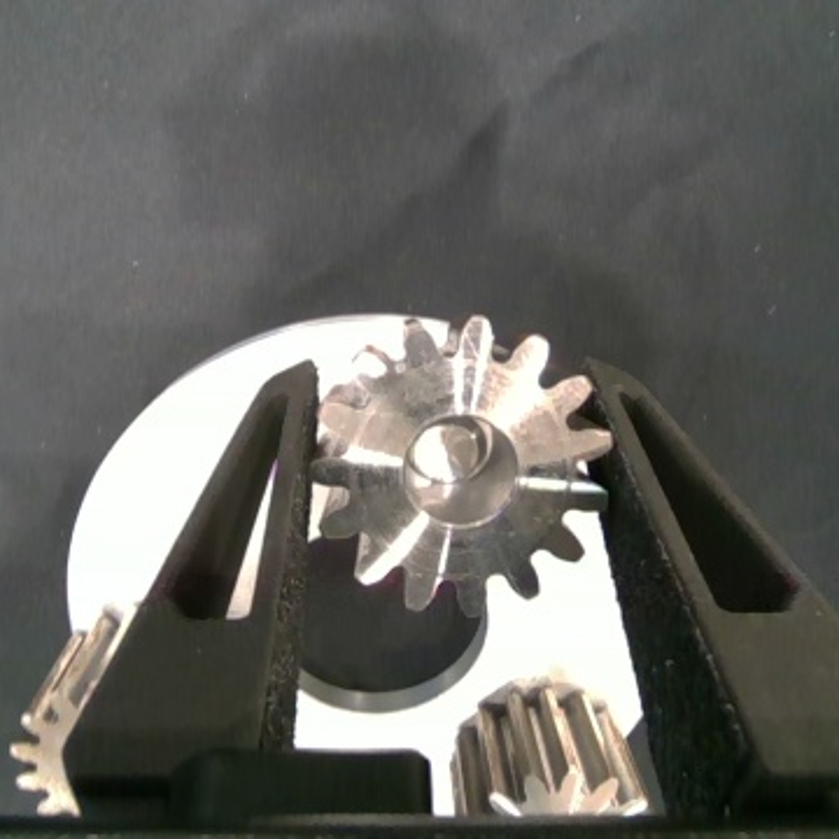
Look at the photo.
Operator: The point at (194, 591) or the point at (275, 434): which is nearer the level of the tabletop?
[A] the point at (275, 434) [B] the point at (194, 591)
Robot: [A] the point at (275, 434)
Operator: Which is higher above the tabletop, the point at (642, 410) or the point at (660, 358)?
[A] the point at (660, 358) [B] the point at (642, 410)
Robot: [B] the point at (642, 410)
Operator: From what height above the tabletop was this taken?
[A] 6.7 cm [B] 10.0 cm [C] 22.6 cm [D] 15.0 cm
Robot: [D] 15.0 cm
